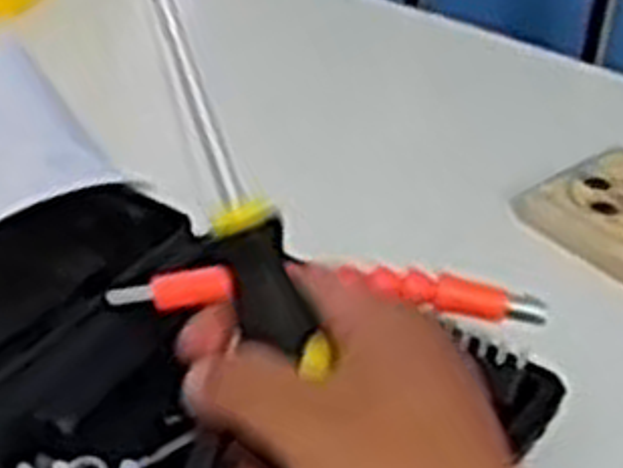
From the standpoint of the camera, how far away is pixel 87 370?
0.605 metres

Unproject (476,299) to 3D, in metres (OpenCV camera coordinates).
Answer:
(0.063, 0.025, 0.630)

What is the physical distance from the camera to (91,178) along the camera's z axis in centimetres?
69.4

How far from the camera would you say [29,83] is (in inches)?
28.80

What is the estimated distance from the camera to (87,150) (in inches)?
27.78

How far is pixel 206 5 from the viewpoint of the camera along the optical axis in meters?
0.907

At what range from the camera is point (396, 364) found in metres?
0.428

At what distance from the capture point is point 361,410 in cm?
42.2

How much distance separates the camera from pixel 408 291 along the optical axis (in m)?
0.625

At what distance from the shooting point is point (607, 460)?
2.764 feet

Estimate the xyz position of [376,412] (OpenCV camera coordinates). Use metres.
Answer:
(0.016, 0.046, 0.420)
